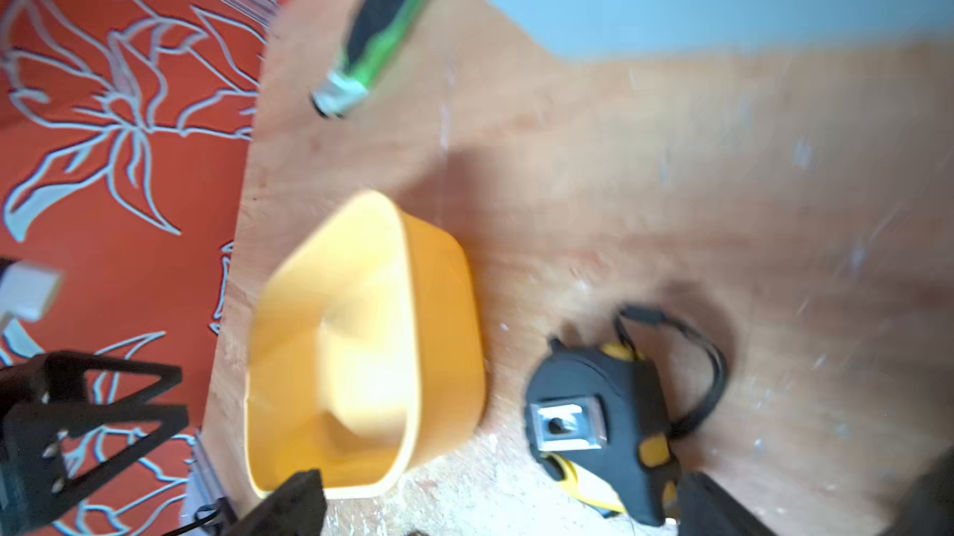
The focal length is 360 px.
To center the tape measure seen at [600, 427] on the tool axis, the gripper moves 38 millimeters to the right and 25 millimeters down.
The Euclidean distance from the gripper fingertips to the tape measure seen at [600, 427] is 65 millimeters.
